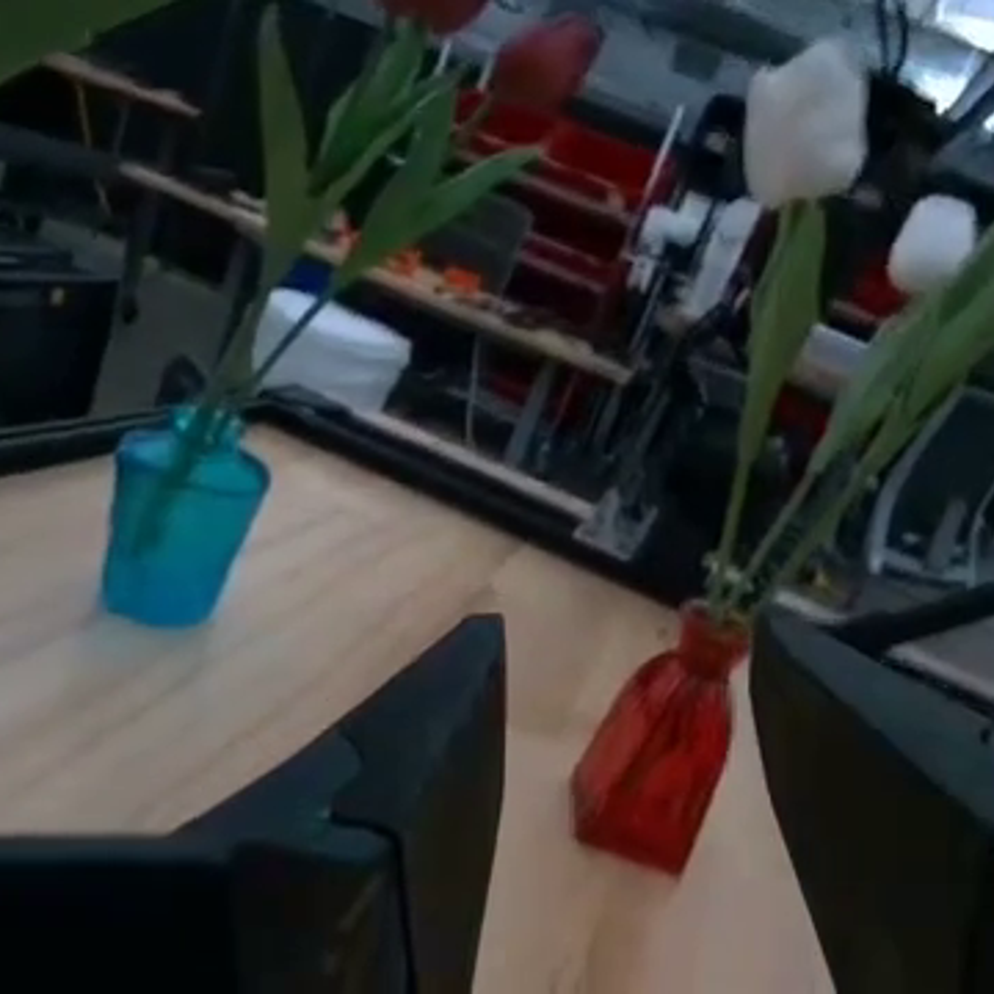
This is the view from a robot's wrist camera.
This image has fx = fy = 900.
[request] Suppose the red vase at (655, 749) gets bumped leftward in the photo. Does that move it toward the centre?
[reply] yes
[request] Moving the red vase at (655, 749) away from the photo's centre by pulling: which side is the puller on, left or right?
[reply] right
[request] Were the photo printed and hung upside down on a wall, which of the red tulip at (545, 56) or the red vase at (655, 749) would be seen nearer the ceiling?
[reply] the red vase
